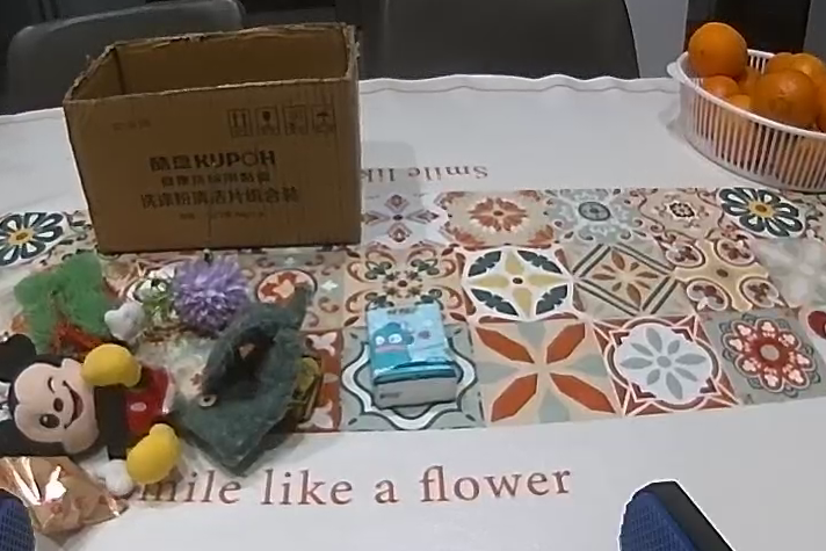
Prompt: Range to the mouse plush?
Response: ~42.3cm

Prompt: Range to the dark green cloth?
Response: ~43.9cm

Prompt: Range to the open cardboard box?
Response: ~56.1cm

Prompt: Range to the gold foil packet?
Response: ~37.6cm

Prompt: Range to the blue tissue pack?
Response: ~44.8cm

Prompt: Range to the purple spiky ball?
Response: ~50.2cm

